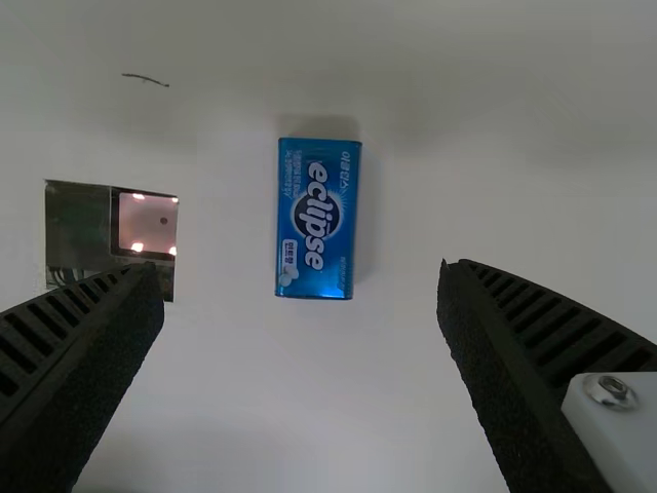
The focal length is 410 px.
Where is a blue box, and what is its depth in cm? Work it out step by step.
Pixel: (318, 168)
Edge pixels: (312, 298), (320, 140)
Apparent span = √((320 - 312)² + (298 - 140)²) = 158 px
True span ≈ 7.5 cm
Distance = focal length × true span / apparent span = 410 × 7.5 / 158 = 19.5 cm
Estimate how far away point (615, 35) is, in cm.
20.0
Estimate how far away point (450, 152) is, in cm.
20.9
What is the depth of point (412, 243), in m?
0.22
